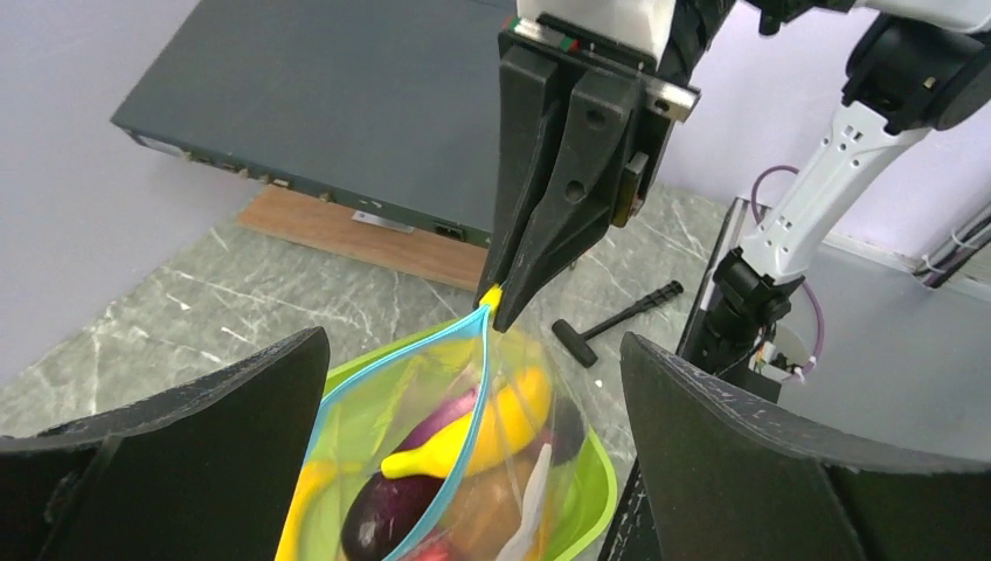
left or right of the gripper, the yellow banana at pixel x=514, y=417?
[A] right
[B] left
A
How far is the green tray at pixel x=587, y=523 laterally from where the fingertips are?
[A] left by 9 cm
[B] right by 9 cm
B
How far forward, along the gripper's axis, is the green tray from the tips of the jaws?
[A] 4 cm
[B] 9 cm
A
